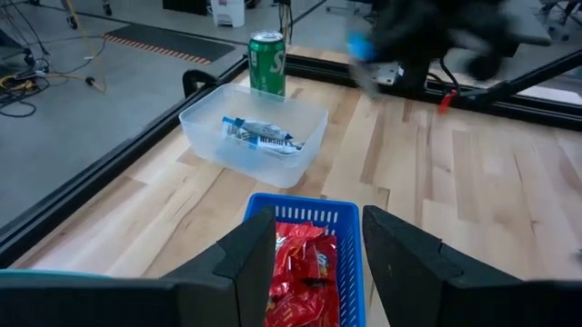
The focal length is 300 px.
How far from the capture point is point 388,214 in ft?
0.312

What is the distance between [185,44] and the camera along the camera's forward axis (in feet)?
10.303

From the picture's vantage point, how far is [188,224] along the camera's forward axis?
35.1cm

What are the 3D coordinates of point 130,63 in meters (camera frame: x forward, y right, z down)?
(2.761, -1.542, -0.977)

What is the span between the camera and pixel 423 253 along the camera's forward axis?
0.068 m

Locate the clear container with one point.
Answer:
(255, 127)

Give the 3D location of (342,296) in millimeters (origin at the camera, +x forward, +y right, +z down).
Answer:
(276, 46, 123)

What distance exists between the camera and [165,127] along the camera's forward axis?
476 millimetres

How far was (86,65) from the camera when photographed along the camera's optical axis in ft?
8.831

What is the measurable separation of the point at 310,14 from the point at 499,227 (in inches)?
161.40

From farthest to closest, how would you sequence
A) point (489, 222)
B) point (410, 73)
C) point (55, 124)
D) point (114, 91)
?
point (114, 91) → point (55, 124) → point (410, 73) → point (489, 222)

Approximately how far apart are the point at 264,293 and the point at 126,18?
463.0cm

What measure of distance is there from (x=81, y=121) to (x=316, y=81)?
2.073 meters

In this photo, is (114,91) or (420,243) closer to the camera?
(420,243)

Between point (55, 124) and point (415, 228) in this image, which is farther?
point (55, 124)

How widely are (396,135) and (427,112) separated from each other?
11.7 centimetres

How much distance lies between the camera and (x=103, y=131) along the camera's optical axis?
1.955 metres

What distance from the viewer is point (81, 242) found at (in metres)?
0.327
